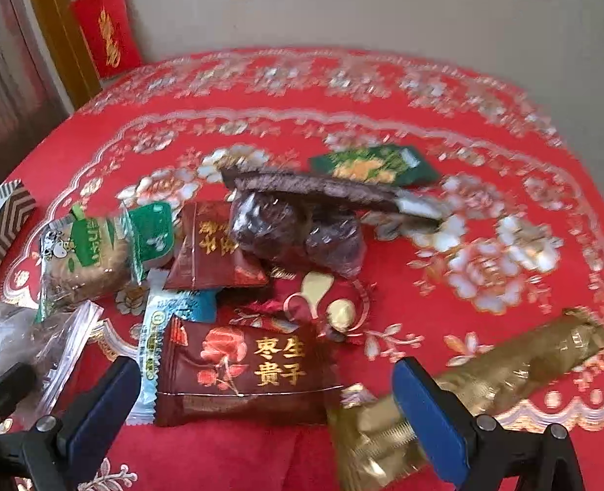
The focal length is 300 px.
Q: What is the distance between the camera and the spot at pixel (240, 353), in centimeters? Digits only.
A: 11.6
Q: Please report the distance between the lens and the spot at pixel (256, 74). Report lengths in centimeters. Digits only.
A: 38.9
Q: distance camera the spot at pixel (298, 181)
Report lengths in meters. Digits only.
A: 0.138
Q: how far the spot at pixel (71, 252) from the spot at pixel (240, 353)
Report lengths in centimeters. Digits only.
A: 10.8
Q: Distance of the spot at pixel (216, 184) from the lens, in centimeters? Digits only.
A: 22.7
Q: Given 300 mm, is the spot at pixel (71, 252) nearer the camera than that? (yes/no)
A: Yes.
